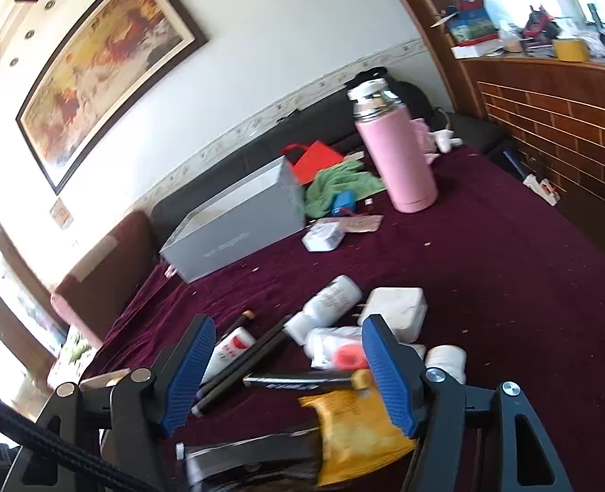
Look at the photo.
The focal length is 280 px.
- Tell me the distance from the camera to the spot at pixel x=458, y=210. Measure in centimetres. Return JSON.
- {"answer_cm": 30.7}
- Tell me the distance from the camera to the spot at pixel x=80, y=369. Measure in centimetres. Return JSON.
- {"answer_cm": 138.2}
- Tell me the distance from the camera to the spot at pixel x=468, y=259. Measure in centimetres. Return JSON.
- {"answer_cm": 24.5}
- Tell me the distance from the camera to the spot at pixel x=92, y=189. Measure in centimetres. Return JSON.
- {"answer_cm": 172.5}
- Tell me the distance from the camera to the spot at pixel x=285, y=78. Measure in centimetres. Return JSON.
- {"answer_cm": 140.2}
